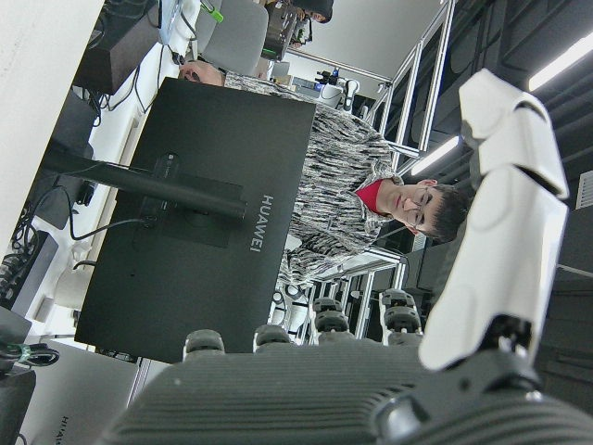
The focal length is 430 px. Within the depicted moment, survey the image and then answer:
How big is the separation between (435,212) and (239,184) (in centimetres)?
80.2

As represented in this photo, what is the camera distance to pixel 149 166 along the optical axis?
788mm

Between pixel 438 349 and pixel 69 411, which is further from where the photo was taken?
pixel 69 411

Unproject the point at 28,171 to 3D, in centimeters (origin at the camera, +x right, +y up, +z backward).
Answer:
(-32.4, 6.6, -51.6)

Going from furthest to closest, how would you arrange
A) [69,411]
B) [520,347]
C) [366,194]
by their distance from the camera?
[366,194] > [69,411] > [520,347]

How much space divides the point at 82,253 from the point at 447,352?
37.04 inches

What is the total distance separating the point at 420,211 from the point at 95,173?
1.023 m

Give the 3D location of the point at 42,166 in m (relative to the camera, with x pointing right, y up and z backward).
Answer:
(-0.387, 0.090, -0.650)

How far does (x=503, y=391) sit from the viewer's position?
0.085 m

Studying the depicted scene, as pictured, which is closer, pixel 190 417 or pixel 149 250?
pixel 190 417

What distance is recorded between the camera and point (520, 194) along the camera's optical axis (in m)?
0.101

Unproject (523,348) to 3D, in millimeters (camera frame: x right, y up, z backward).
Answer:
(49, -27, -93)

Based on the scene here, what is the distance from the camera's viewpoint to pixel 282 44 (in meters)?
2.652

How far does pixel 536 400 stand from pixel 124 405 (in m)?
0.828

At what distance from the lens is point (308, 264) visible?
1.555 meters

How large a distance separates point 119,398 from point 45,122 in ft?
1.648

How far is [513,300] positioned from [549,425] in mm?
25

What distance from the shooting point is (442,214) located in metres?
1.359

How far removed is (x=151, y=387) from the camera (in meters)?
0.111

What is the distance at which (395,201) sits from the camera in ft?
4.807

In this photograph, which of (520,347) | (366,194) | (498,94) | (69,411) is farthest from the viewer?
(366,194)

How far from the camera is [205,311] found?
28.37 inches

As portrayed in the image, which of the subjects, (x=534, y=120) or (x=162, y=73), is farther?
(x=162, y=73)
